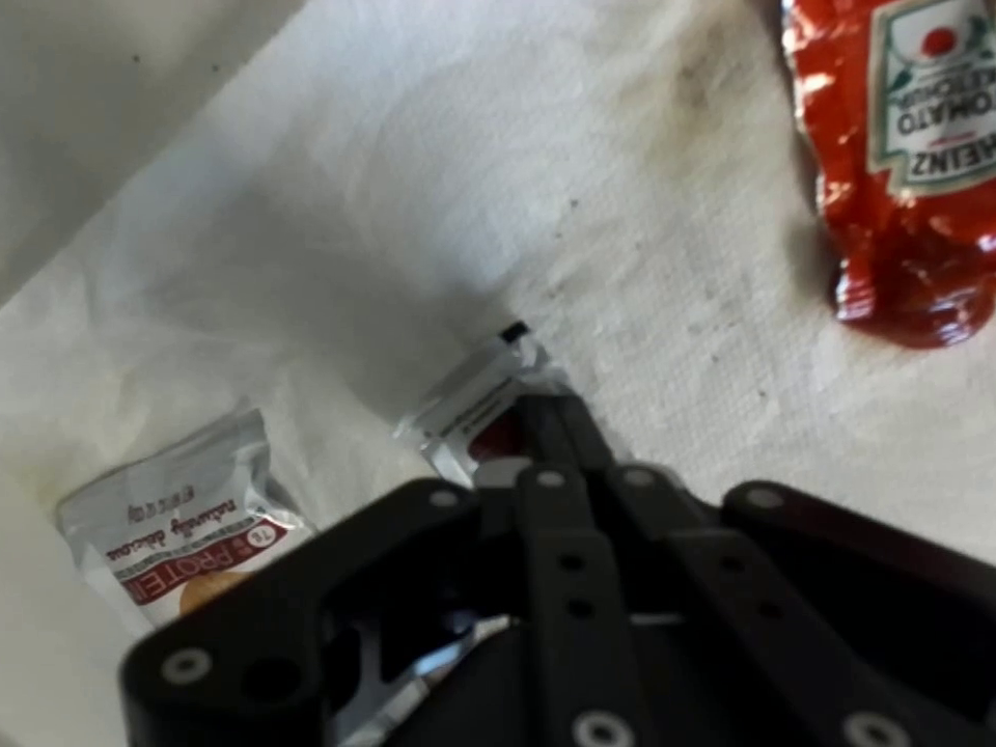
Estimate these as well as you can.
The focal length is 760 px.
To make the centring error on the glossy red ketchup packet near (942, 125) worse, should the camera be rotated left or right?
Left

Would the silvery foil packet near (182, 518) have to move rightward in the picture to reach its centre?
Yes

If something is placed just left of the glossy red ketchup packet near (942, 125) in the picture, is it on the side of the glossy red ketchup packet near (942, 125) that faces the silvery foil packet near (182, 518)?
Yes

